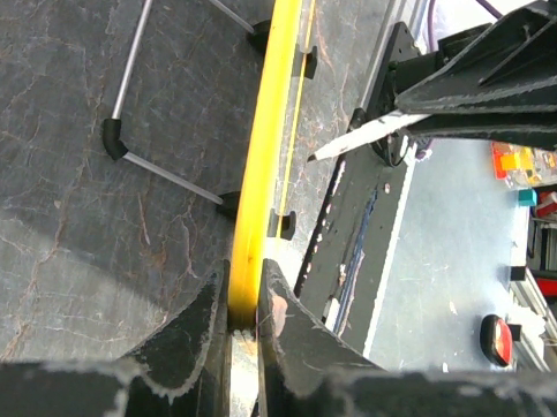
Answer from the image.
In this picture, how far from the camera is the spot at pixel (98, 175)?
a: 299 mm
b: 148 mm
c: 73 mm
a: 299 mm
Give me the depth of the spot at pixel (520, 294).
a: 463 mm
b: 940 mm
b: 940 mm
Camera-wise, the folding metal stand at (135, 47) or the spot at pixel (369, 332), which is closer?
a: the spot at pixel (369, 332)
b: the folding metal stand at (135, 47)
b: the folding metal stand at (135, 47)
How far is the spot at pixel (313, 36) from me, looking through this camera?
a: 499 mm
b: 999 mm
a: 499 mm
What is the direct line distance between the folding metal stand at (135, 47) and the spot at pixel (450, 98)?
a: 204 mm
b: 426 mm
a: 204 mm
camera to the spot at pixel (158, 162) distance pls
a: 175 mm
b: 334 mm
b: 334 mm
